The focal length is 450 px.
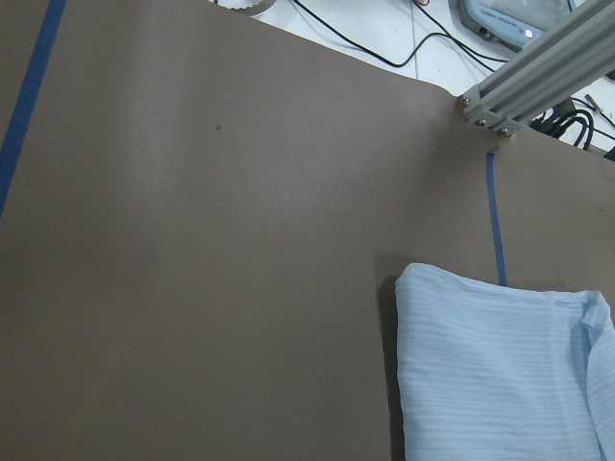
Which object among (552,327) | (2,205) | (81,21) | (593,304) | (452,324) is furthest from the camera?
(593,304)

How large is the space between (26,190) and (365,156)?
0.253 m

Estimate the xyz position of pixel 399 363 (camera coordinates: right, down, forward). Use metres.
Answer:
(0.067, 0.096, 0.330)

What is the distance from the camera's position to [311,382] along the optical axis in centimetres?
30.0

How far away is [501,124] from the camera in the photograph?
18.17 inches

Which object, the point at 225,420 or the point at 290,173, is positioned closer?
the point at 225,420

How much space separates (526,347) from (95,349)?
348 millimetres

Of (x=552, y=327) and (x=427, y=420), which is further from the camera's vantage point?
(x=552, y=327)

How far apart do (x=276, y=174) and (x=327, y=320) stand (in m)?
0.116

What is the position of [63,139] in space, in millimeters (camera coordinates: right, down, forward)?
(-153, -58, 279)

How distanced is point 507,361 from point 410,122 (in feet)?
0.762

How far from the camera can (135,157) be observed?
0.296m

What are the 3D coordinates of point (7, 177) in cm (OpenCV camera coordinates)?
(-17.4, -3.2, 25.8)

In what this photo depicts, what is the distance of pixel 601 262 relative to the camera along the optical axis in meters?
0.491

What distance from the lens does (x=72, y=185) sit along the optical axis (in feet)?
0.894

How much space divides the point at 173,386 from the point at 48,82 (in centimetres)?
20.8

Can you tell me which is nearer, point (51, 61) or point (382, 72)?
point (51, 61)

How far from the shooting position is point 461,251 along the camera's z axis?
403 mm

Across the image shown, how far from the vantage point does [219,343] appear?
0.281 m

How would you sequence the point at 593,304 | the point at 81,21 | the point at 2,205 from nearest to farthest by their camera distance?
the point at 2,205 < the point at 81,21 < the point at 593,304

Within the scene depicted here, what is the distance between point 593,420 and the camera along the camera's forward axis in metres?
0.405

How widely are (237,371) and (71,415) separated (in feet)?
0.306

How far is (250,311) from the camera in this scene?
297 millimetres
